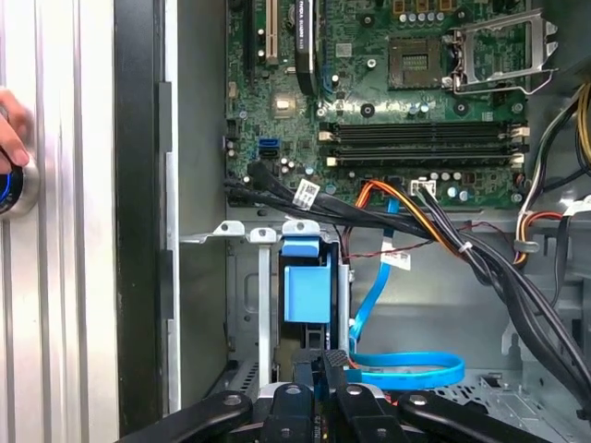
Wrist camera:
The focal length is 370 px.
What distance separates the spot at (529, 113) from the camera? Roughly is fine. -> 30 cm
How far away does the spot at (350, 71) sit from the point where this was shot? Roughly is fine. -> 30 cm
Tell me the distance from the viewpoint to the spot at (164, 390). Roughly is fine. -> 17 cm
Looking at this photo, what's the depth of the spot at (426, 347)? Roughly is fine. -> 32 cm
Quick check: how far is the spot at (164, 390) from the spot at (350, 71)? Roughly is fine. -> 27 cm
